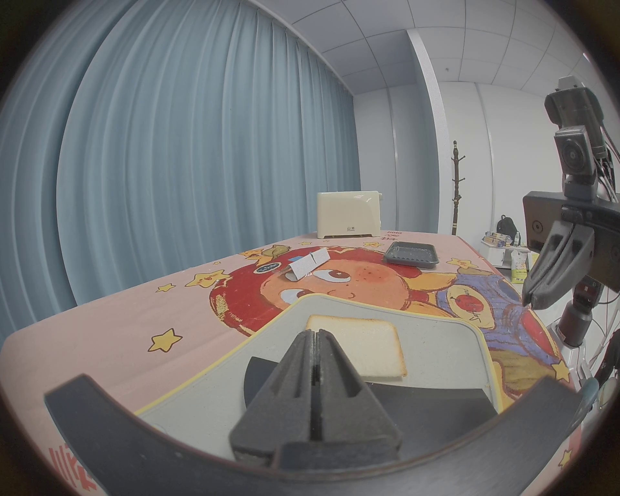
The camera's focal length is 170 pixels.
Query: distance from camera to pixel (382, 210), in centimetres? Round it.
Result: Depth: 256 cm.
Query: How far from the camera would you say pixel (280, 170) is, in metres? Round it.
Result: The depth is 1.20 m.
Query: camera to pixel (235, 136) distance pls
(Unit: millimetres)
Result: Somewhere near 882 mm.
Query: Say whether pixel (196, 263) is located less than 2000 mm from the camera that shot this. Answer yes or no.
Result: Yes.
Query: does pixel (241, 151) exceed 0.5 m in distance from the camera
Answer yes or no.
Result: Yes.
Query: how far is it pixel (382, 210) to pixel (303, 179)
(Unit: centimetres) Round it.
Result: Around 168 cm, point to point.
